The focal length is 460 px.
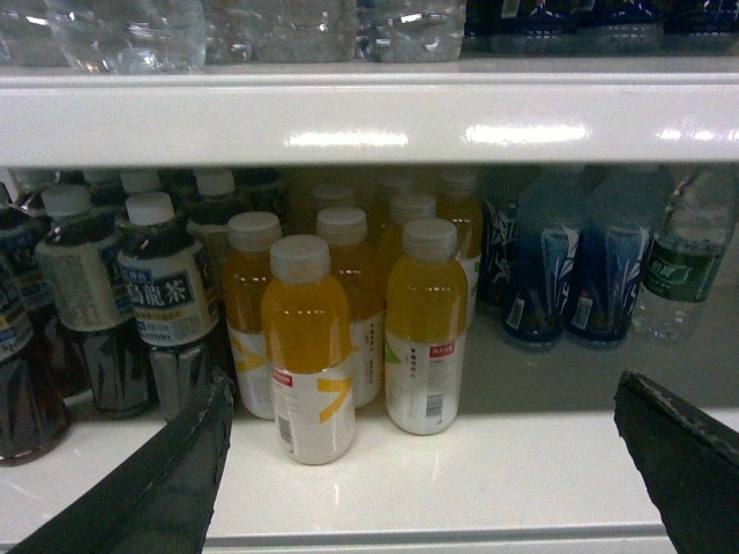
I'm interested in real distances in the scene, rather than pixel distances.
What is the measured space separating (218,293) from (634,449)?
1.129ft

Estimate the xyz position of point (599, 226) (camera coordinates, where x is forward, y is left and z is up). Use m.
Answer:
(0.465, -0.225, 0.062)

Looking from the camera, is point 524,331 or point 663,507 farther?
point 524,331

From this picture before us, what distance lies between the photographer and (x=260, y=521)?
13.57 inches

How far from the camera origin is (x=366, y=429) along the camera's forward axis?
41.6 centimetres

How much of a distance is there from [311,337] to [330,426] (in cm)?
8.1

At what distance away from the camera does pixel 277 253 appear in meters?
0.315

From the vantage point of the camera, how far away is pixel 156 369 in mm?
368

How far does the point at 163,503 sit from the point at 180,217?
335 mm

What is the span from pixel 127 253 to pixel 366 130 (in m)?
0.236

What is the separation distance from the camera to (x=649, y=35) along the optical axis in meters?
0.364

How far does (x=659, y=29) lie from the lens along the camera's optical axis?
0.366m

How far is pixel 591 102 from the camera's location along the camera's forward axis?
180 millimetres

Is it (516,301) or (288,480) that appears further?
(516,301)

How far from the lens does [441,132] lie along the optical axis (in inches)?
7.12

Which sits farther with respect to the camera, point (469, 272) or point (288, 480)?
point (469, 272)

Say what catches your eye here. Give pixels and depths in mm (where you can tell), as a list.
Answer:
- green label [681, 268]: 479 mm
- water [126, 29]

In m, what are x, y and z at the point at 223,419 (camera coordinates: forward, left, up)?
(0.093, 0.031, -0.027)
